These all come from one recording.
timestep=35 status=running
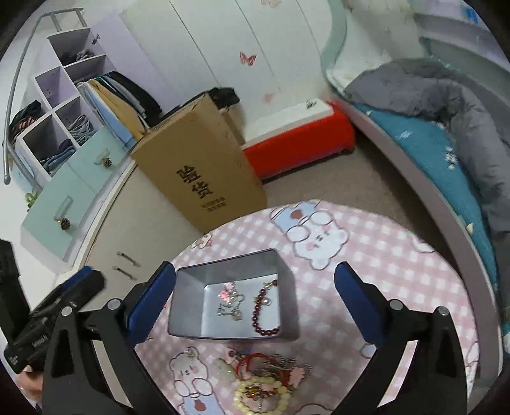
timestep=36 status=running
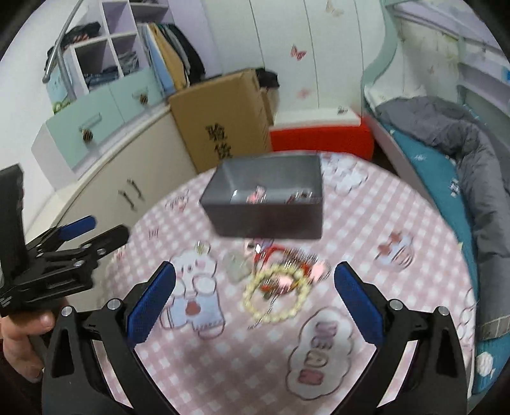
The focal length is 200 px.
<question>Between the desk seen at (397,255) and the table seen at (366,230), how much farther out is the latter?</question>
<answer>3.8 cm.</answer>
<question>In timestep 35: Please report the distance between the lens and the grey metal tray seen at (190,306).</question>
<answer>24.1 cm.</answer>
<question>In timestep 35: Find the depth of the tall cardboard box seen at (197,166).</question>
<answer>93.2 cm.</answer>
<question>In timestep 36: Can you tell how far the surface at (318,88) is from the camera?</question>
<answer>130.5 cm.</answer>
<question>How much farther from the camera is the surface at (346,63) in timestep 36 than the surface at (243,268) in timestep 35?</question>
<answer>85.2 cm.</answer>
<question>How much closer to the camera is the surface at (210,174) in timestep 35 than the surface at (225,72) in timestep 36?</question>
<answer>31.8 cm.</answer>
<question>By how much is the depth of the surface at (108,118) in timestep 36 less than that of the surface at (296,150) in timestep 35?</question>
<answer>64.0 cm.</answer>
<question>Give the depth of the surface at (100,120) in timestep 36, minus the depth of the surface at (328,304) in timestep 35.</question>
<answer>40.1 cm.</answer>
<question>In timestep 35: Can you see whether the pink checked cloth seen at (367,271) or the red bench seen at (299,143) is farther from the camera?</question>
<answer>The red bench.</answer>
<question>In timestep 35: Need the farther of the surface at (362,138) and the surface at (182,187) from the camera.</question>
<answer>The surface at (362,138).</answer>
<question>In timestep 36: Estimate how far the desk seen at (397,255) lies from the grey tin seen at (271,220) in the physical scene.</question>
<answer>16.5 cm.</answer>
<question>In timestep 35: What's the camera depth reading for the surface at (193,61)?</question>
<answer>107.9 cm.</answer>
